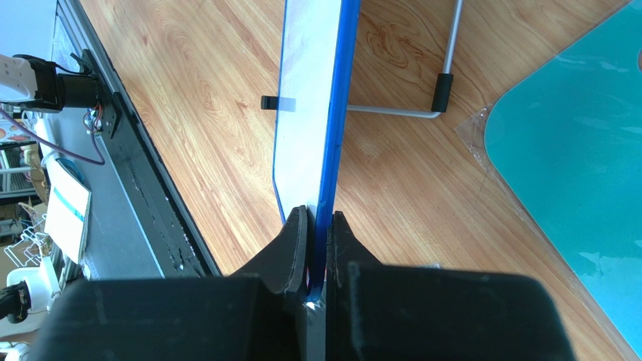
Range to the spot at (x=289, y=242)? 10.0 centimetres
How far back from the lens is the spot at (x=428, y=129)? 24.4 centimetres
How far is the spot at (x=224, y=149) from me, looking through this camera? 41.3 centimetres
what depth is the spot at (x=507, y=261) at 22.1 centimetres
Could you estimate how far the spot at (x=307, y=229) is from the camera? 11.9 centimetres
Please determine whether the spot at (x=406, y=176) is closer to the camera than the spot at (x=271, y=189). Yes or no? Yes
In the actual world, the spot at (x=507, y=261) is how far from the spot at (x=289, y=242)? 18.8 centimetres
